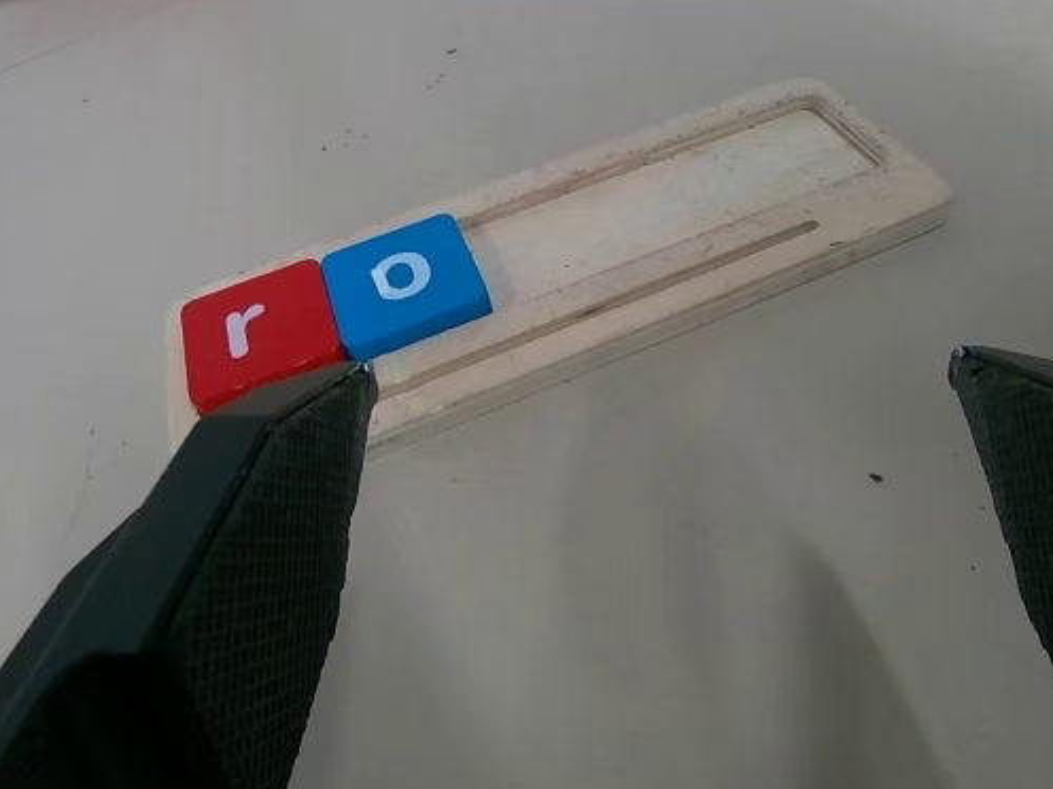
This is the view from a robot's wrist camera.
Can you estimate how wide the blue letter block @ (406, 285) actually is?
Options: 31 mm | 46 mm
31 mm
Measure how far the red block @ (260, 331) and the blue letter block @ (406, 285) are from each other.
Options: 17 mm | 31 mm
31 mm
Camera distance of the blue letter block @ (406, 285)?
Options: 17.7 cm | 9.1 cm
17.7 cm
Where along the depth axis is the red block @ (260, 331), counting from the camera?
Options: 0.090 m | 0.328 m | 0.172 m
0.172 m
